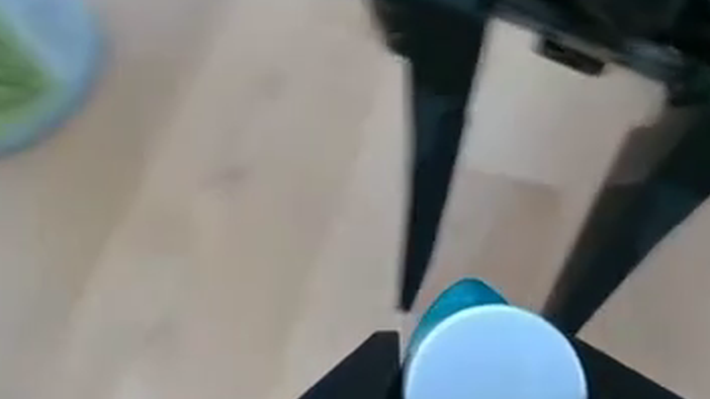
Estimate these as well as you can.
Query: How far away from the viewer does the white cap at (492, 395) sit? No need to be exact.
Result: 3in.
Query: How far away from the viewer does the spot at pixel (417, 357) sit? No need to be exact.
Result: 3in.
Query: How far away from the viewer does the spot at pixel (197, 98) sit? No need to be exact.
Result: 13in.
Query: How far away from the viewer does the spot at pixel (672, 122) sit? No need to be exact.
Result: 6in.
Query: How far away from the viewer does the spot at pixel (555, 150) sit? No need to be exact.
Result: 12in.
Query: How far away from the viewer does the spot at pixel (102, 163) sit? No need to be exact.
Result: 13in.
Query: Tell me how far it is between the spot at pixel (102, 163) and the spot at pixel (555, 150). No need to be exact.
Result: 8in.
